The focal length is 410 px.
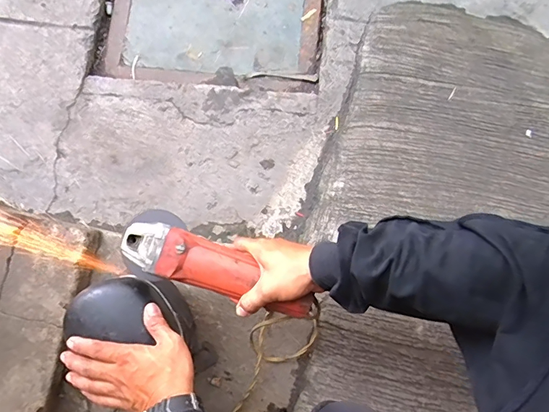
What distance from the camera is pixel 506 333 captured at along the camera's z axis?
375 mm

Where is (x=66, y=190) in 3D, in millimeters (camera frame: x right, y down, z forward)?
(-452, -34, 881)

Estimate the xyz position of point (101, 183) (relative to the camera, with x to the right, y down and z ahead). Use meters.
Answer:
(-0.376, -0.049, 0.884)

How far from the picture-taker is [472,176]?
77.8 cm

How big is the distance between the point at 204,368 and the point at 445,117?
2.165 feet

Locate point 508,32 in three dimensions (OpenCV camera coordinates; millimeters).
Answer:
(517, -383, 897)

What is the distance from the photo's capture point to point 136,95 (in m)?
0.908

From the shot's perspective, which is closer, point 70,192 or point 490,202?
point 490,202

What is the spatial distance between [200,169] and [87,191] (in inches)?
9.90

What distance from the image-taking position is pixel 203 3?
38.74 inches

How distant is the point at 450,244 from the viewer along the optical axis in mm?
409

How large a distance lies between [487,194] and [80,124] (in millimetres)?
858

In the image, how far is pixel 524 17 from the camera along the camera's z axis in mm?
937

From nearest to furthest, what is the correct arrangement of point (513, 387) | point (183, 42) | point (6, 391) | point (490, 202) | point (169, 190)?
point (513, 387) < point (6, 391) < point (490, 202) < point (169, 190) < point (183, 42)

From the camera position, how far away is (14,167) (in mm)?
901

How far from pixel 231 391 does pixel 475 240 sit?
1.571 feet

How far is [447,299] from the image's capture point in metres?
0.395

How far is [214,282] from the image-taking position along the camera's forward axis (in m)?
0.512

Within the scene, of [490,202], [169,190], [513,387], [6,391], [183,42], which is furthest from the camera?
[183,42]

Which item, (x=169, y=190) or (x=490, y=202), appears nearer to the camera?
(x=490, y=202)

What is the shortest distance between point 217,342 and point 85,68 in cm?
68.8

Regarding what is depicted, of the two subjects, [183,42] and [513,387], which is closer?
[513,387]

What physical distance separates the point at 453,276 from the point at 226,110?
636mm
